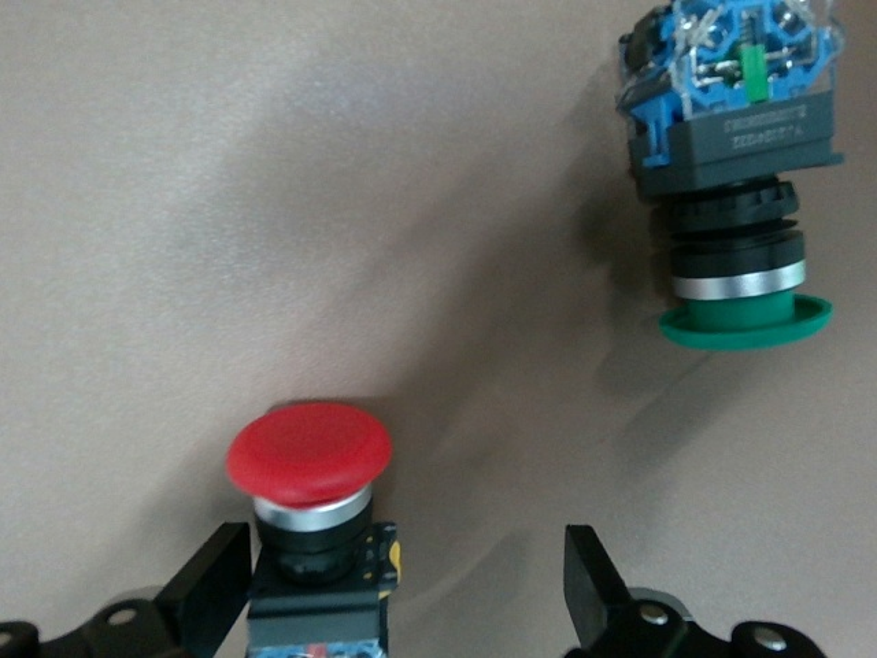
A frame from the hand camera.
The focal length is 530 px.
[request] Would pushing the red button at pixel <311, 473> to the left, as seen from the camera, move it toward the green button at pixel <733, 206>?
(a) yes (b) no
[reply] b
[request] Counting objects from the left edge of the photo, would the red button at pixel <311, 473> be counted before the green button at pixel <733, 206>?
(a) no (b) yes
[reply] b
